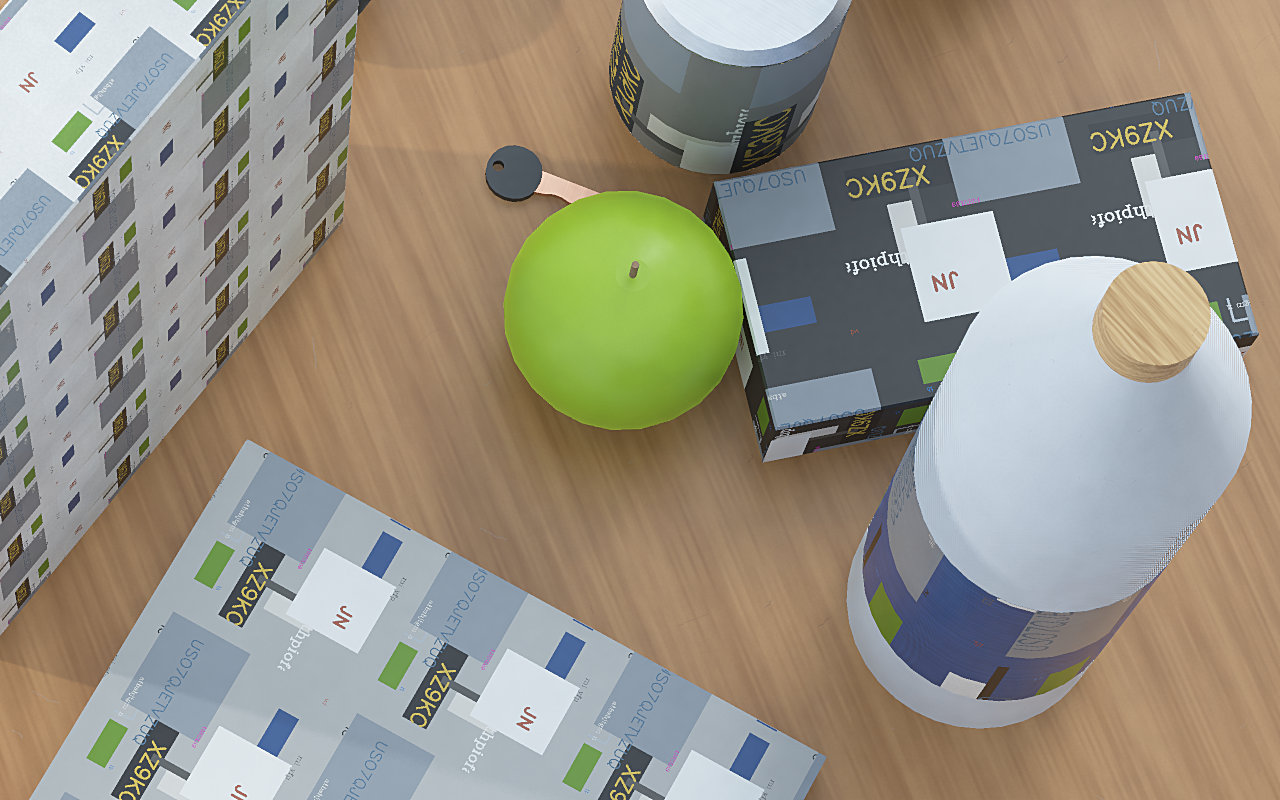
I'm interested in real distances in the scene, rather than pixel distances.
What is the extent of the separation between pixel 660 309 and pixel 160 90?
279 millimetres

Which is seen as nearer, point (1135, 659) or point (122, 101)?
point (122, 101)

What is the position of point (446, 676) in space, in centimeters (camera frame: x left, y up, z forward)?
(6.4, -9.1, 144.6)

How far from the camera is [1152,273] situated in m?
1.21

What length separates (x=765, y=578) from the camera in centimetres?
149.5

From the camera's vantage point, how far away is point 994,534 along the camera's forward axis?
50.87 inches

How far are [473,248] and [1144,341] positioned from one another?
377mm

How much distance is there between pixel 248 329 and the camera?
1.50 m

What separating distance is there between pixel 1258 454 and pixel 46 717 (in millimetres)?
425

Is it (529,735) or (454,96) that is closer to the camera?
(529,735)

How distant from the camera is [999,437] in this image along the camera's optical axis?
1.26m

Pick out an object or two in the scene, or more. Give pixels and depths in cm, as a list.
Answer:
- box [938, 245]: 149.5 cm
- key [527, 178]: 152.7 cm

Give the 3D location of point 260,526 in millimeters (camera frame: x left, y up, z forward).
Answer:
(126, -42, 1456)

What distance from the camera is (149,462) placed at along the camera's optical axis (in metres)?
1.49

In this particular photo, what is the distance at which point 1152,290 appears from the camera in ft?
3.96

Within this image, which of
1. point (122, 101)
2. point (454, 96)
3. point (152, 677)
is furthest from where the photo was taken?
point (454, 96)

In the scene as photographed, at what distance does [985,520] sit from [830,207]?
233 mm

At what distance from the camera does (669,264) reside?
4.753ft
